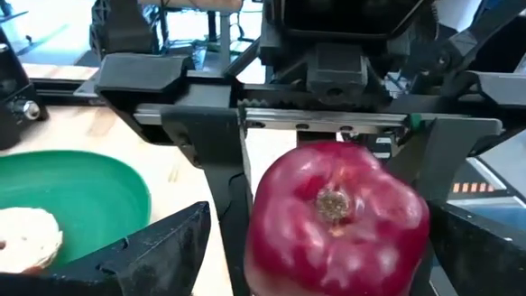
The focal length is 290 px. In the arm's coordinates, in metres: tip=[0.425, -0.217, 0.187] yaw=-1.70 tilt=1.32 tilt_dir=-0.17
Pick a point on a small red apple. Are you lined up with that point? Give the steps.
Small red apple: pixel (336, 232)
Going straight down, the gripper lands at: (318, 214)
Gap right in the image ~ 0.001 m
Gap up in the image ~ -0.021 m
Image right, in the arm's axes = (cos(yaw), sin(yaw)) = (cos(-1.70), sin(-1.70)) = (-0.129, -0.992)
Image up, in the arm's axes = (-sin(yaw), cos(yaw)) = (0.992, -0.129)
Move = gap right * image right + gap up * image up = 0.001 * (-0.129, -0.992) + (-0.021) * (0.992, -0.129) = (-0.021, 0.002) m
Target = tip + move = (0.425, -0.217) + (-0.021, 0.002) = (0.404, -0.215) m
Distance to move = sqrt((-0.021)**2 + 0.002**2) = 0.021 m
Lined up (within 0.02 m)? 0.021 >= 0.02, so no
